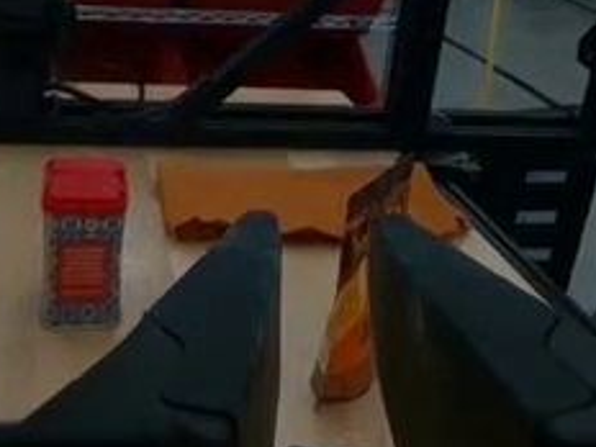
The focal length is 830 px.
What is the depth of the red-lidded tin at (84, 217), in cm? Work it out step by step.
Physical size ≈ 9.6 cm
Edges: (84, 157), (84, 327)
Apparent size = 327 - 157 = 170 px
Depth = focal length * physical size / apparent size = 830 * 9.6 / 170 = 46.9 cm
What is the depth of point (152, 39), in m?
2.142
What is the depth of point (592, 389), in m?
0.062
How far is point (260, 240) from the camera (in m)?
0.095
